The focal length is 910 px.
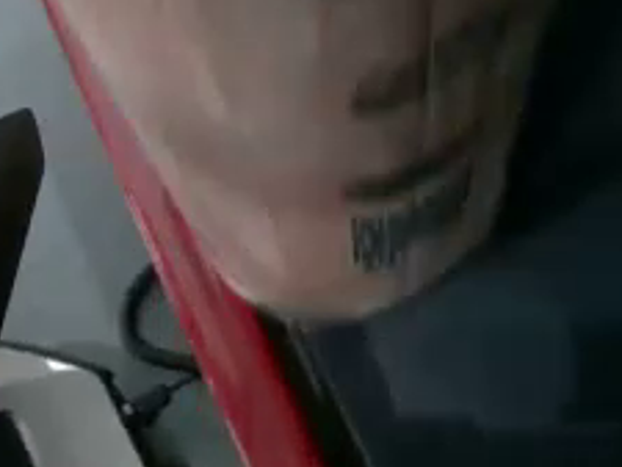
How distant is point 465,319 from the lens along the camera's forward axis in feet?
0.722

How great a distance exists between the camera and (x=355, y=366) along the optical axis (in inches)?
8.68

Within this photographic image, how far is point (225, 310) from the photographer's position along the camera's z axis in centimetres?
23.5

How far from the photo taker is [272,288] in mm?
200

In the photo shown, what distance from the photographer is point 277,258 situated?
0.182 meters

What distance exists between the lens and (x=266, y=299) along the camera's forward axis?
0.207m

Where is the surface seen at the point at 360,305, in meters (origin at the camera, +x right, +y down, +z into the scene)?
(0.011, 0.016, 0.207)

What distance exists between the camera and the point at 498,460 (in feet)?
0.693

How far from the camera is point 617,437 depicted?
0.686 ft

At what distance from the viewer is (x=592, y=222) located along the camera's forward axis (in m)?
0.222
